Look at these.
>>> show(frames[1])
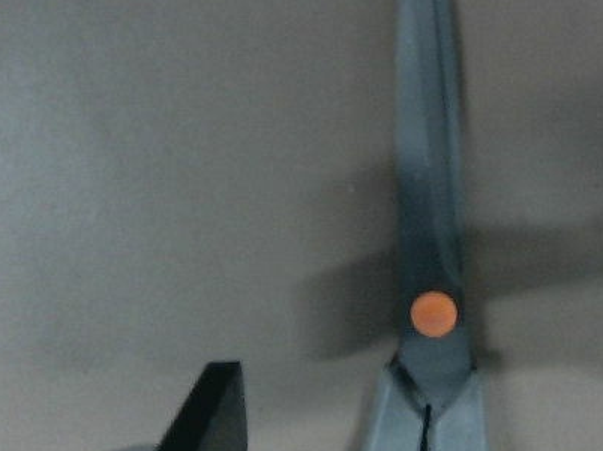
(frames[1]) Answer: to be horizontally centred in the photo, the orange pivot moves left.
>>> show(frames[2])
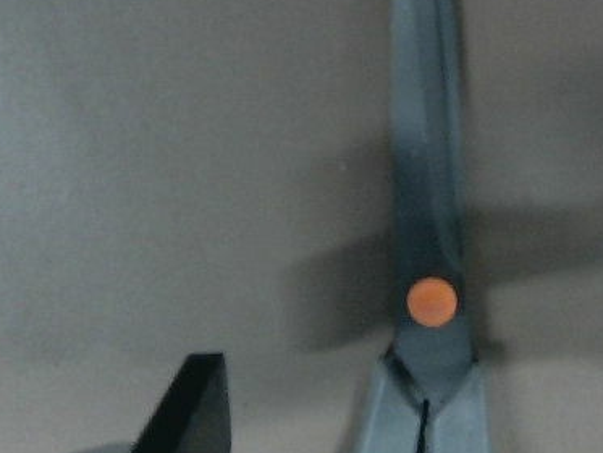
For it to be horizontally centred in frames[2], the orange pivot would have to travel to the left.
